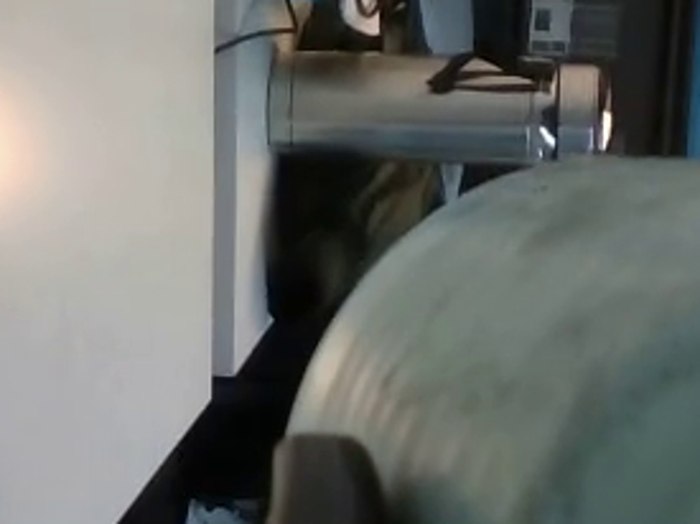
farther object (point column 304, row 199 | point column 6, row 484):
point column 304, row 199
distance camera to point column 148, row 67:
67.1 centimeters
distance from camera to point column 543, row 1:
150.8 centimeters
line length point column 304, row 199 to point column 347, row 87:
10.6 centimeters
